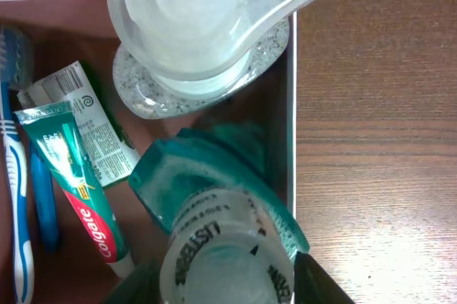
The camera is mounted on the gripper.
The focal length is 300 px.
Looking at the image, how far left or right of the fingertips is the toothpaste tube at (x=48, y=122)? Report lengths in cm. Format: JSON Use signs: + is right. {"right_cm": -10.1}
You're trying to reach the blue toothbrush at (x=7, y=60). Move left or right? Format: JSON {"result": "left"}
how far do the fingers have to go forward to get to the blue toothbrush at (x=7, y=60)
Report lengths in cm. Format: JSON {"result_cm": 12.0}
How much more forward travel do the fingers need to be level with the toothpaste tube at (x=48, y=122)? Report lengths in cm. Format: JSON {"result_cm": 9.9}
